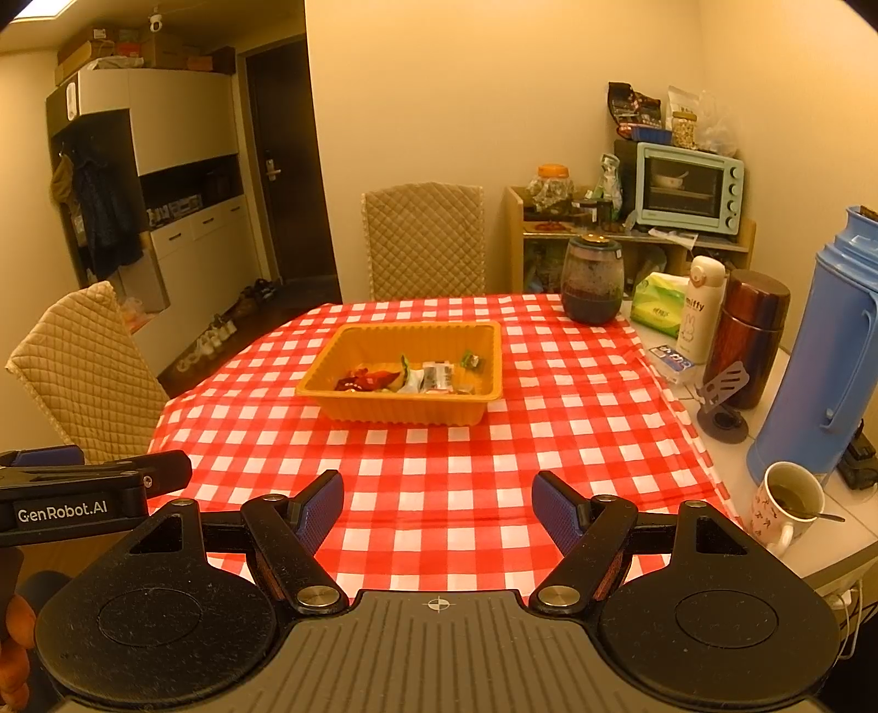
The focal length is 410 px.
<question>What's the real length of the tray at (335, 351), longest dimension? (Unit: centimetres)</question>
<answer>About 27.9 centimetres, I think.</answer>
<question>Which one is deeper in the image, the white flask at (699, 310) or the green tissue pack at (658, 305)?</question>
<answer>That would be the green tissue pack.</answer>
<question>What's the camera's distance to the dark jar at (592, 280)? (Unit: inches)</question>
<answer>The dark jar at (592, 280) sits about 28.4 inches away.</answer>
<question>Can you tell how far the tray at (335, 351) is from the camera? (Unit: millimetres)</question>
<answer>Its depth is about 644 millimetres.</answer>
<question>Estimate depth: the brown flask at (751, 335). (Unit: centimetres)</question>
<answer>46.7 centimetres or so.</answer>
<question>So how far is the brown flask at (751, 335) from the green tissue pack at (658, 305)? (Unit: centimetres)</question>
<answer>Close to 28.0 centimetres.</answer>
